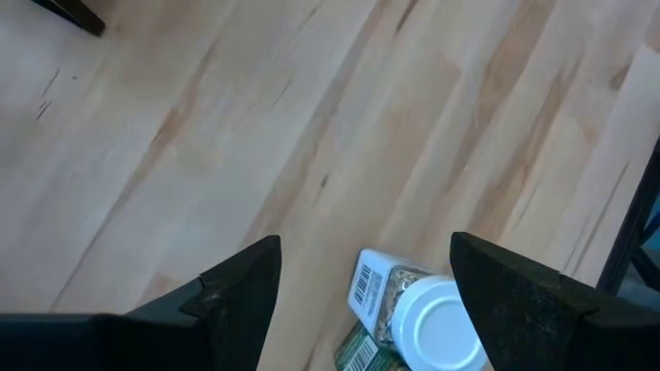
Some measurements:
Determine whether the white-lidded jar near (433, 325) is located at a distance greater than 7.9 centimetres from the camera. Yes
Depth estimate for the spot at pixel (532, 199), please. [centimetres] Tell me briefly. Around 27.4 centimetres.
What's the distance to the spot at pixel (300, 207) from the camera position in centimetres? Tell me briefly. Its depth is about 24.6 centimetres.
